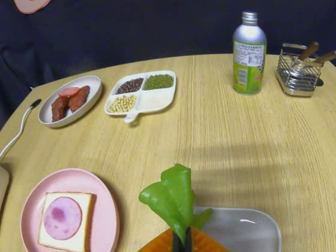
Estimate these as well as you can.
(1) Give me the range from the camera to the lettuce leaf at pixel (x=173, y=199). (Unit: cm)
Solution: about 14.2 cm
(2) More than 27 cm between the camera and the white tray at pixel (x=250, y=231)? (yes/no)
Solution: no
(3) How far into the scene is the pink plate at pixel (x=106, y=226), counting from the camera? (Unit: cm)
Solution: about 23.1 cm
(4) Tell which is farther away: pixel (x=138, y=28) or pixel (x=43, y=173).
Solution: pixel (x=138, y=28)
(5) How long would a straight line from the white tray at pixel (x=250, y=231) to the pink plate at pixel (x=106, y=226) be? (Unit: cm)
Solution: about 19.3 cm
